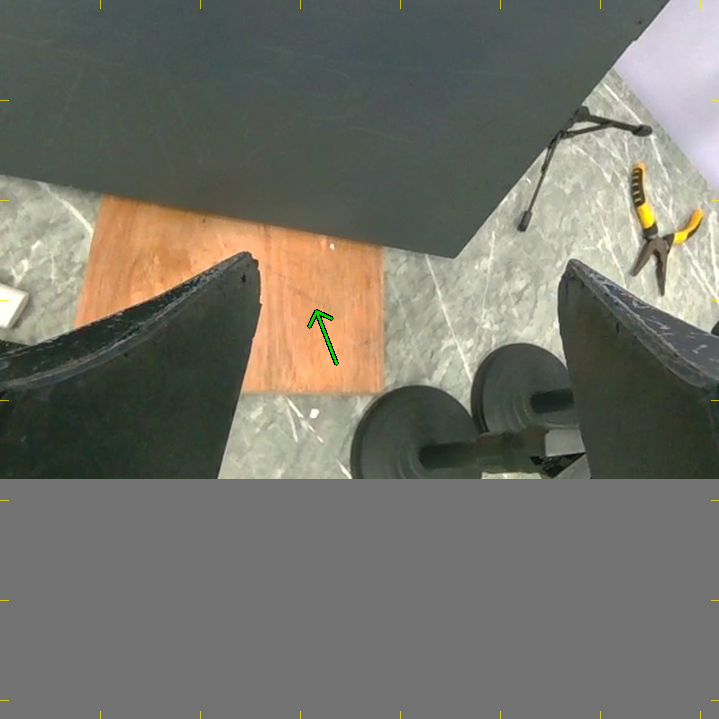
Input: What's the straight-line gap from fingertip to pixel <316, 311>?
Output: 12.6 inches
